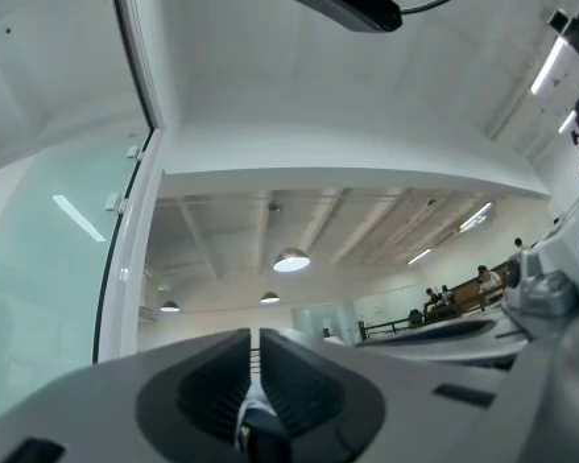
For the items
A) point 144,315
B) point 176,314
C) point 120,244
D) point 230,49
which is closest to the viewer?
point 120,244

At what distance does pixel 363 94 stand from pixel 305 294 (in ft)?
16.445

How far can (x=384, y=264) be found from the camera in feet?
21.922

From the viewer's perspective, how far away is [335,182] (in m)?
1.354

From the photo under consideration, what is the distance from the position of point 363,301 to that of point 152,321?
243.39 inches

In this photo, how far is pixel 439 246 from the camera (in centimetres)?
607.1

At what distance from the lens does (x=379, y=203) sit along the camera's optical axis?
444.7cm

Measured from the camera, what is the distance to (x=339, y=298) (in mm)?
5799

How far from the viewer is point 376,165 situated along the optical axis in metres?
1.345

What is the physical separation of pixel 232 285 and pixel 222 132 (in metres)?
4.809

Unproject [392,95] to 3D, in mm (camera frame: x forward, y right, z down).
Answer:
(2182, 1375, -1727)

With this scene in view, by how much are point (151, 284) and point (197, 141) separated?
9.373ft

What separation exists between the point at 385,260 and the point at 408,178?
228.95 inches

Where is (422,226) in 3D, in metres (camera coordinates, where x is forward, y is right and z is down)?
(5.262, 3.803, -0.149)

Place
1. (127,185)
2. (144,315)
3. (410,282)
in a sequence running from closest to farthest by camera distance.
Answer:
(127,185) < (144,315) < (410,282)

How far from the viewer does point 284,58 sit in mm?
1641

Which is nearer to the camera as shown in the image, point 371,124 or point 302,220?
point 371,124

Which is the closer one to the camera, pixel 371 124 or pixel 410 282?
pixel 371 124

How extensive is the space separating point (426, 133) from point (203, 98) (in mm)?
2301

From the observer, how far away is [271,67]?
5.537 ft

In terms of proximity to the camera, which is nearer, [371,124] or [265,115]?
[265,115]

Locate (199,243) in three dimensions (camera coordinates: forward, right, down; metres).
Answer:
(3.640, -1.759, 0.237)

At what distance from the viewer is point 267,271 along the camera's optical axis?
574.8cm
